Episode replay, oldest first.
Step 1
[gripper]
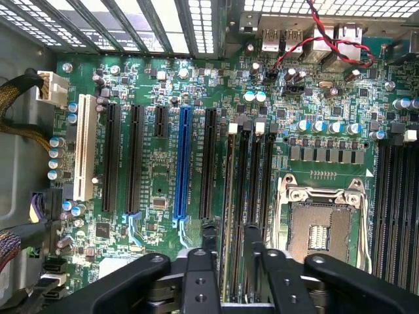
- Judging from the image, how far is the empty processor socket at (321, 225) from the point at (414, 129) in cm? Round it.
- The distance is about 11 cm.
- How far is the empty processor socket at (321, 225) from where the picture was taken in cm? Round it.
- It's roughly 21 cm from the lens.
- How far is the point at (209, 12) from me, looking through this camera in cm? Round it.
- Roughly 14 cm.
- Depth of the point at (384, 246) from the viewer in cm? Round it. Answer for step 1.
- The point at (384, 246) sits about 21 cm away.
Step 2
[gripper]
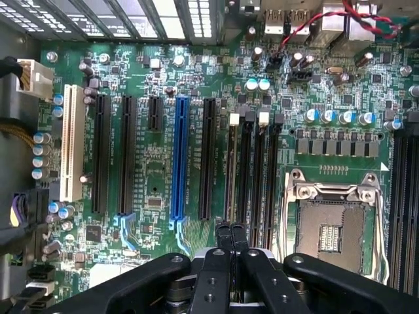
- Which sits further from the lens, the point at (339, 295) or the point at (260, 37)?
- The point at (260, 37) is more distant.
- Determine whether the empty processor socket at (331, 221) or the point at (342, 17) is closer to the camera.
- The point at (342, 17), I think.
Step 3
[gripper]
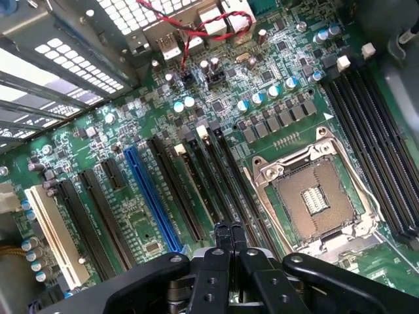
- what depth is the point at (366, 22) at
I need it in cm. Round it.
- Approximately 19 cm.
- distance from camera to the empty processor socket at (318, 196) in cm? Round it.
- Its depth is about 20 cm.
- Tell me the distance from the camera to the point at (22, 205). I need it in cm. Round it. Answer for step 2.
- About 17 cm from the camera.
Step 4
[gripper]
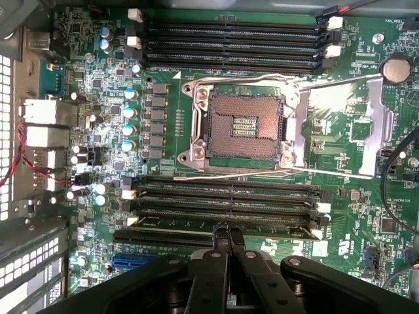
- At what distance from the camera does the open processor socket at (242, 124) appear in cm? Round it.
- It's about 21 cm away.
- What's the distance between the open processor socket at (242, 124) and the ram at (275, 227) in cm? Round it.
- Approximately 9 cm.
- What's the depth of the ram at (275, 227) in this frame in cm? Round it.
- Maybe 20 cm.
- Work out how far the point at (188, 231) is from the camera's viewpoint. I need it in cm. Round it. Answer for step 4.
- Its depth is about 18 cm.
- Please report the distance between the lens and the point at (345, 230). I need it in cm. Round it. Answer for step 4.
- 21 cm from the camera.
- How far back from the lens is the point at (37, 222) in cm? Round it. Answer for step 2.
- Estimated at 19 cm.
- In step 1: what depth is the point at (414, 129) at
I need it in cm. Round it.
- The camera is 20 cm from the point at (414, 129).
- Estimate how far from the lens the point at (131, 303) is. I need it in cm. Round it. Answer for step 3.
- Looks like 8 cm.
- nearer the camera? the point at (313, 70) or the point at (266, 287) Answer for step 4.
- Going with the point at (266, 287).
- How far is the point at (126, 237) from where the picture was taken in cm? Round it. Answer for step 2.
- About 19 cm.
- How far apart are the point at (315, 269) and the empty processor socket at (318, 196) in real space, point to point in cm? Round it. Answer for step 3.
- They're about 12 cm apart.
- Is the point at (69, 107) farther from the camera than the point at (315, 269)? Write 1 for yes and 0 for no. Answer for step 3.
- 1
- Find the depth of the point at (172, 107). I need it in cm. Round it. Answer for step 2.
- 20 cm.
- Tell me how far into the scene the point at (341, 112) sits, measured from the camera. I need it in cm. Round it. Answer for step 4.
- Roughly 20 cm from the viewpoint.
